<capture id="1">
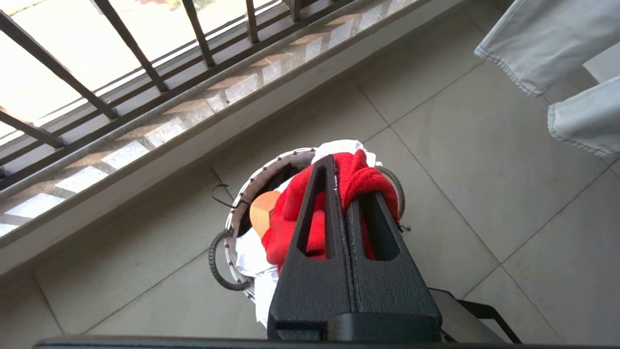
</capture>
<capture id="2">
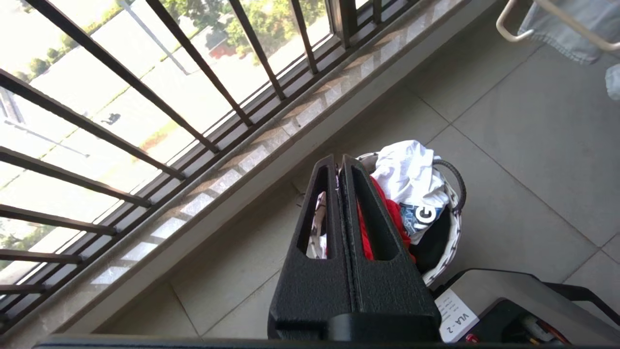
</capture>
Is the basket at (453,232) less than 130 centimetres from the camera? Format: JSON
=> {"result": true}
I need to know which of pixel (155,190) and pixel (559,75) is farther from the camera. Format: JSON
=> {"result": "pixel (559,75)"}
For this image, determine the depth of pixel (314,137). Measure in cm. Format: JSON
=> {"result_cm": 112.6}
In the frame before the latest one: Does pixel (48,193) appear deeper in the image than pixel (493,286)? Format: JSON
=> {"result": false}
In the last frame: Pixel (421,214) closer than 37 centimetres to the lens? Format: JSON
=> {"result": false}
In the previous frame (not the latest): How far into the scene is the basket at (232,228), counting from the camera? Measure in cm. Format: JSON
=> {"result_cm": 71.7}
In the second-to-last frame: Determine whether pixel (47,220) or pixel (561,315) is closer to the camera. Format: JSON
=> {"result": "pixel (47,220)"}
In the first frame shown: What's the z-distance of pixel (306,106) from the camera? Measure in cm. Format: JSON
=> {"result_cm": 115.7}
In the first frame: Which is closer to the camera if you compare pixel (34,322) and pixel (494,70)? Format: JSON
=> {"result": "pixel (34,322)"}
